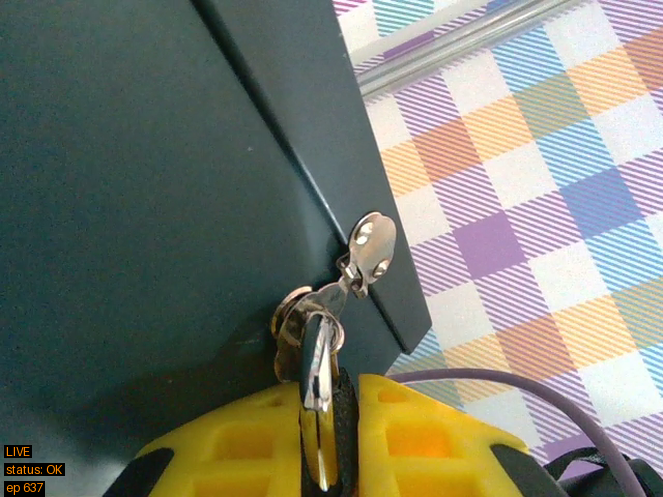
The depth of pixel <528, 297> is 0.636 m.
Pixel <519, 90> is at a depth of 0.674 m.
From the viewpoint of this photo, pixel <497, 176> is 0.668 m away.
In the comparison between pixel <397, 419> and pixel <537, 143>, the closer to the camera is pixel <397, 419>.
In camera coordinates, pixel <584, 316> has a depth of 0.614 m.
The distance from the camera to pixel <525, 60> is 0.676 m.
